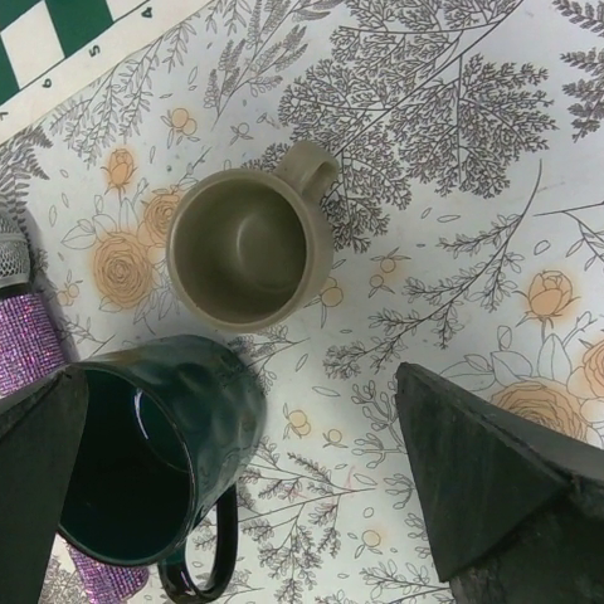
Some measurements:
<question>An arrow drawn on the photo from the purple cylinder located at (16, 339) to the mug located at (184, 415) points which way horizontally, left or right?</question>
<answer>right</answer>
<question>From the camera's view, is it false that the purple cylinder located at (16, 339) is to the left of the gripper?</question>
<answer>no</answer>
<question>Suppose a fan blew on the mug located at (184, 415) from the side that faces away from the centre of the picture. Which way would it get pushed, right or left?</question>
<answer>right</answer>
